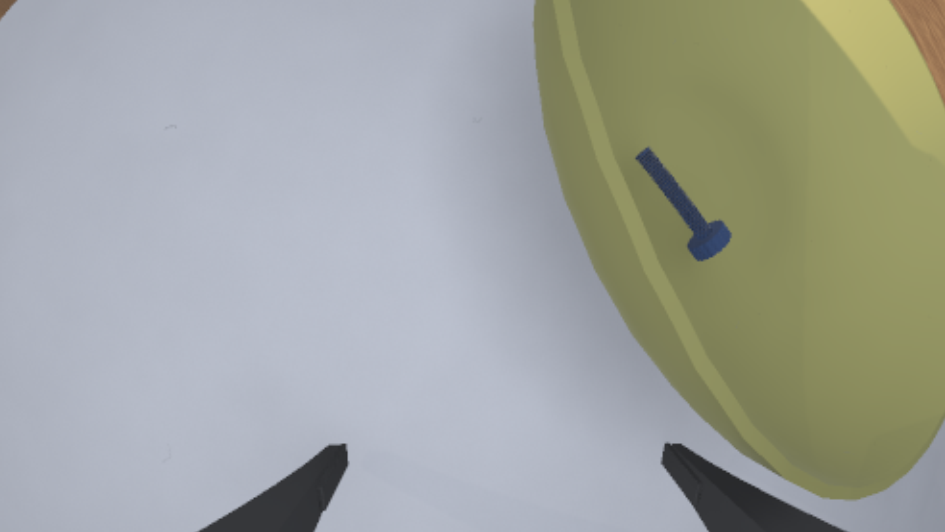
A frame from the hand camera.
Operator: For this frame, decide whether the end effector is aligned with the bolt to within 5 centimeters. Write 1 for yes and 0 for no.
Robot: 0
Operator: Need the left-right offset of the bowl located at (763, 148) wrt the fingertips.
Robot: 10.7 centimeters right.
Operator: In the image, to point at the bowl, up or down for the end effector?
Robot: Up.
Operator: gap between jaw tips and point (930, 269)?
Robot: ~18.2 centimeters.
Operator: Let me know the depth of the bolt.
Robot: ~12.8 centimeters.
